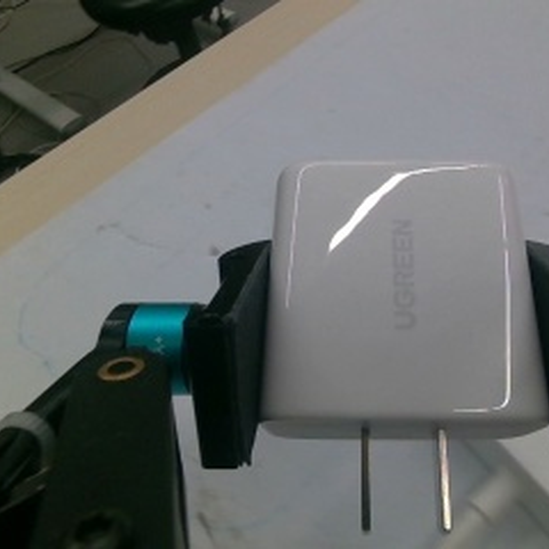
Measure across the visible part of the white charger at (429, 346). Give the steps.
True span ≈ 4.9 cm
Edges: (266, 346), (538, 346)
Span in pixels = 538 − 266 = 272 px
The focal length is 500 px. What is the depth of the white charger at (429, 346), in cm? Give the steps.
Distance = focal length × true span / span in pixels = 500 × 4.9 / 272 = 9.0 cm
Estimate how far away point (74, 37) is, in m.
1.684
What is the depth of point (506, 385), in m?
0.085
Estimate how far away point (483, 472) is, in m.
0.183
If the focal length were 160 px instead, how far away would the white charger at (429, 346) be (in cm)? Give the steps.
Distance = focal length × true span / span in pixels = 160 × 4.9 / 272 = 2.9 cm
